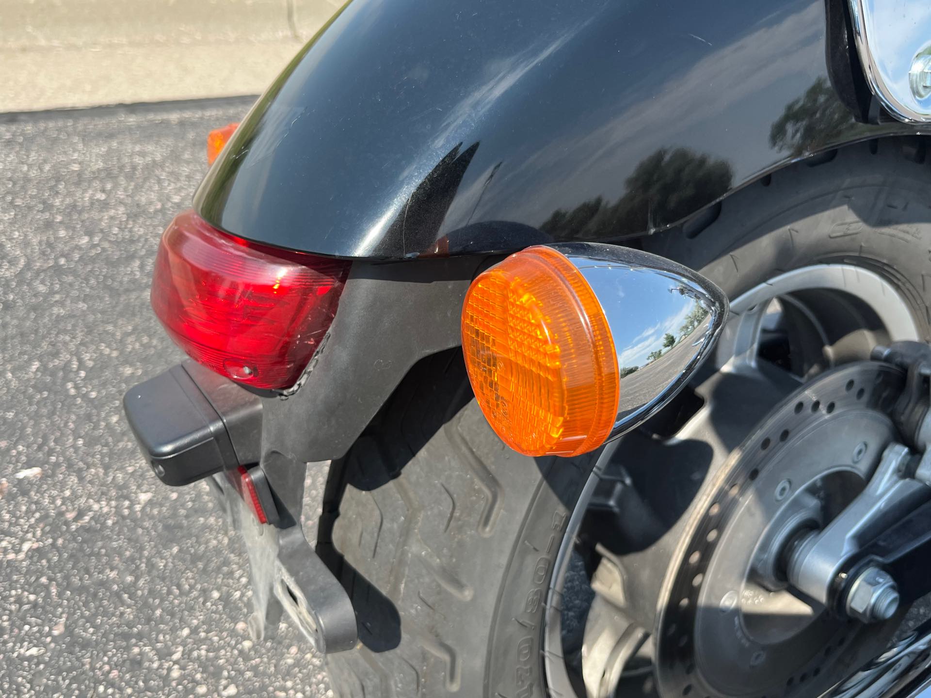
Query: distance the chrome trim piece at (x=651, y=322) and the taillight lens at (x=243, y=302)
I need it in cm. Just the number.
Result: 20.0
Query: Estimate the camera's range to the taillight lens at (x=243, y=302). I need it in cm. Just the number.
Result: 63.5
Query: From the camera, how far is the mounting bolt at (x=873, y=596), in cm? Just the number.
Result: 77.6
